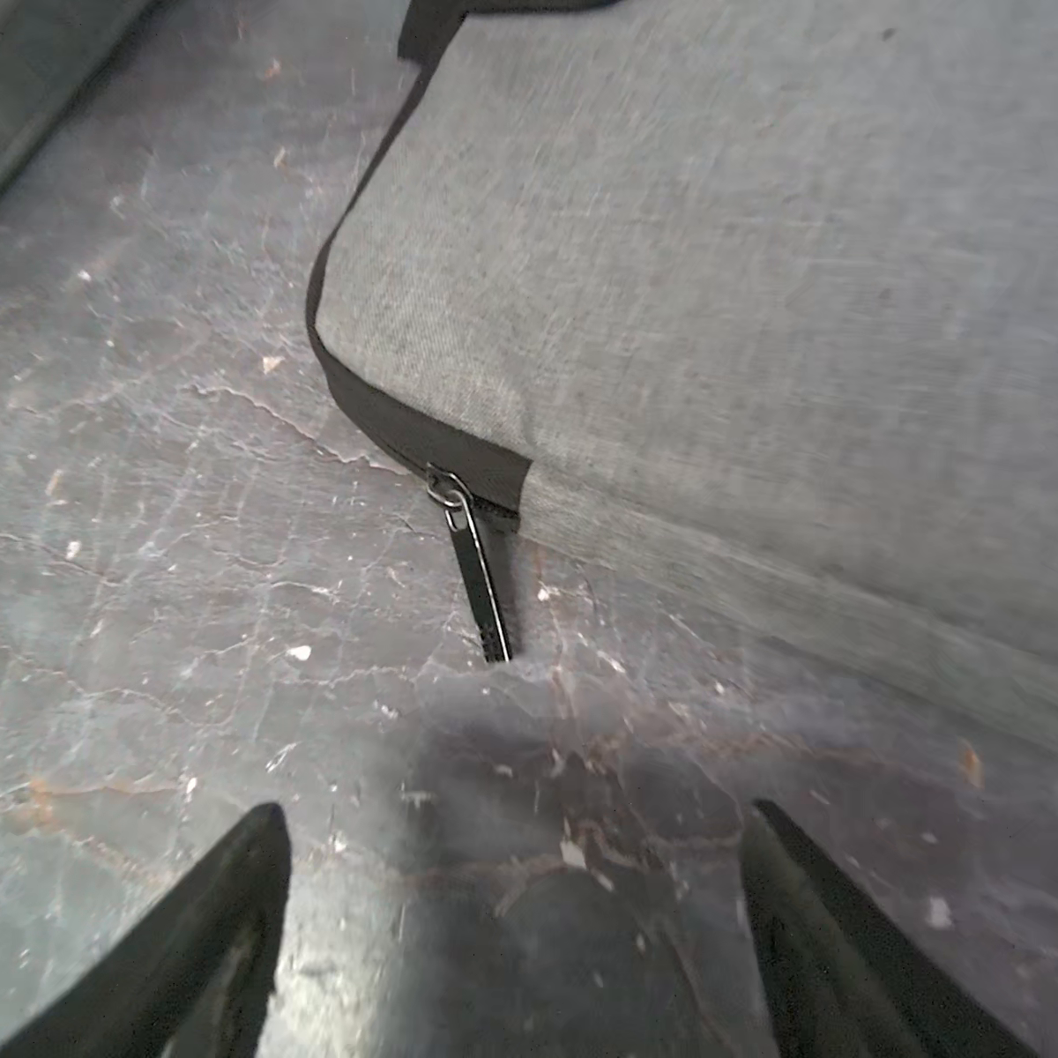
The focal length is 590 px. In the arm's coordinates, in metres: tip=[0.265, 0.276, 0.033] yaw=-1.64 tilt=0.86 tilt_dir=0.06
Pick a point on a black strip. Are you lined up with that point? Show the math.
Black strip: pixel (423, 443)
Going straight down, the gripper lands at: (541, 842)
Offset right in the image ≈ -0.023 m
Offset up in the image ≈ 0.074 m
Image right, in the arm's axes = (cos(yaw), sin(yaw)) = (cos(-1.64), sin(-1.64)) = (-0.069, -0.998)
Image up, in the arm's axes = (-sin(yaw), cos(yaw)) = (0.998, -0.069)
Move = offset right × image right + offset up × image up = -0.023 × (-0.069, -0.998) + 0.074 × (0.998, -0.069) = (0.075, 0.018) m
Goal = tip + move = (0.265, 0.276) + (0.075, 0.018) = (0.340, 0.294) m
Distance to move = √(0.075² + 0.018²) = 0.077 m
Lined up (within 0.02 m)? 0.077 ≥ 0.02, so no
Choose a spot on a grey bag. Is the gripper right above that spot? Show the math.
Grey bag: pixel (876, 314)
Going straight down, the gripper lands at: (541, 842)
Offset right in the image ≈ 0.066 m
Offset up in the image ≈ 0.084 m
Image right, in the arm's axes = (cos(yaw), sin(yaw)) = (cos(-1.64), sin(-1.64)) = (-0.069, -0.998)
Image up, in the arm's axes = (-sin(yaw), cos(yaw)) = (0.998, -0.069)
Move = offset right × image right + offset up × image up = 0.066 × (-0.069, -0.998) + 0.084 × (0.998, -0.069) = (0.079, -0.072) m
Goal = tip + move = (0.265, 0.276) + (0.079, -0.072) = (0.344, 0.204) m
Distance to move = √(0.079² + (-0.072)²) = 0.107 m
Lined up (within 0.02 m)? 0.107 ≥ 0.02, so no
